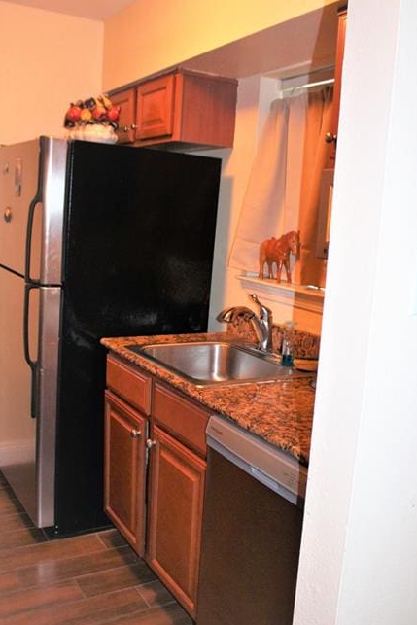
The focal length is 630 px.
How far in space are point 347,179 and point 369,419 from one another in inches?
16.2

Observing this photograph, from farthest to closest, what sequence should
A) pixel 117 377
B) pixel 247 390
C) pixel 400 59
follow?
pixel 117 377 > pixel 247 390 > pixel 400 59

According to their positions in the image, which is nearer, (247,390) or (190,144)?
(247,390)

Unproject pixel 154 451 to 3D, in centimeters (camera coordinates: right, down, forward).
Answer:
(-20, 50, 225)

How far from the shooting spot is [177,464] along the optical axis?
2.08 metres

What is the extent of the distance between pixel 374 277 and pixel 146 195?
1.81 m

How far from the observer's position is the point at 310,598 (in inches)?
47.0

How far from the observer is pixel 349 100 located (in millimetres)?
1071

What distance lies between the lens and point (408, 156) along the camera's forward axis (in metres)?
1.03

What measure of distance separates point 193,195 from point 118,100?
2.59 feet

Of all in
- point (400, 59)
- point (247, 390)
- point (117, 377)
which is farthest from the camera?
point (117, 377)

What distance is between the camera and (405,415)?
3.71ft

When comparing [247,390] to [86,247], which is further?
[86,247]

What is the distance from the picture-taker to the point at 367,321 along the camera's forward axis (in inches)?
41.1

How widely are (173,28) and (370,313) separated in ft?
6.60

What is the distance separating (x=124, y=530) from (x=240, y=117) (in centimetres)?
185

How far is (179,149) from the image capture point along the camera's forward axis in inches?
126

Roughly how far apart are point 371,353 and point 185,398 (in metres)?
1.06

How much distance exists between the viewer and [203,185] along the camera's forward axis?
9.32ft

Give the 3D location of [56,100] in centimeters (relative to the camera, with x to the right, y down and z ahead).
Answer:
(-81, -113, 340)

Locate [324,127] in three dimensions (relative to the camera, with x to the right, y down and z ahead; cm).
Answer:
(45, -71, 246)

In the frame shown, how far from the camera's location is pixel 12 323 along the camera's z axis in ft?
9.84

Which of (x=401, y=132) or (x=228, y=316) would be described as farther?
(x=228, y=316)
